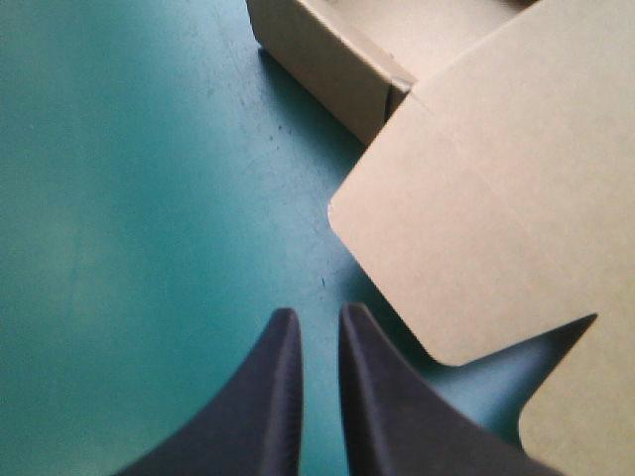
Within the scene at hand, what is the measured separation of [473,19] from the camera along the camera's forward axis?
0.467 m

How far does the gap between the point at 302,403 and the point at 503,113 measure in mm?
182

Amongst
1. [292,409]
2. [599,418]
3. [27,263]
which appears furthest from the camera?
[27,263]

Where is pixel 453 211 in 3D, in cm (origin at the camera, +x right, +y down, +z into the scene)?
(7.0, -0.1, 24.5)

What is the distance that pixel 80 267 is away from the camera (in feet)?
1.226

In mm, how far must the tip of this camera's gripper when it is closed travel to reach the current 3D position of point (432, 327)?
141

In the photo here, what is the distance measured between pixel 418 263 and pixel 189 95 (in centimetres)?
29.0

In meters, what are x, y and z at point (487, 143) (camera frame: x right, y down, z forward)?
(0.085, -0.034, 0.241)

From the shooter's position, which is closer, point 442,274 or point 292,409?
point 292,409

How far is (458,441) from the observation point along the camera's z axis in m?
0.064

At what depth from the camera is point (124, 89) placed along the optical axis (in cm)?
45.5

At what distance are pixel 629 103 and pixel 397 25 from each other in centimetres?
29.1

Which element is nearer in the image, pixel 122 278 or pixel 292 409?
pixel 292 409

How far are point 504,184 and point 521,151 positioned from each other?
17mm

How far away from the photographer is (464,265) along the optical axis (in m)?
0.241

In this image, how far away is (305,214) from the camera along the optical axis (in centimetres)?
38.4

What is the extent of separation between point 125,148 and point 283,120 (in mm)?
137

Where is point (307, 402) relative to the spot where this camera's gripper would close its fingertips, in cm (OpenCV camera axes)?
(-0.6, 9.1, 19.9)

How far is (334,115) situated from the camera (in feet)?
1.372

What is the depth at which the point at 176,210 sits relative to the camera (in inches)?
15.44

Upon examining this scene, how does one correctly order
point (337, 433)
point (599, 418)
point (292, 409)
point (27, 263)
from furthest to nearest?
point (27, 263)
point (337, 433)
point (599, 418)
point (292, 409)

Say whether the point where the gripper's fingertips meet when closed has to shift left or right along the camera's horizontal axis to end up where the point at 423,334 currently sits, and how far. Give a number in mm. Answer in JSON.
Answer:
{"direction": "right", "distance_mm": 53}

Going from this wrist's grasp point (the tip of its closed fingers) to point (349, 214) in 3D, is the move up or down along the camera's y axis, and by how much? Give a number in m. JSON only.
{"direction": "up", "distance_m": 0.031}

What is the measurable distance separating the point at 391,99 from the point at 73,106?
29.7 cm

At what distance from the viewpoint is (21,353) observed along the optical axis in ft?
1.133

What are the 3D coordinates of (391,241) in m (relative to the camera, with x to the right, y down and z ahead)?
(0.041, 0.015, 0.257)

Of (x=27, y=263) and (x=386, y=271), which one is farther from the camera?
(x=27, y=263)
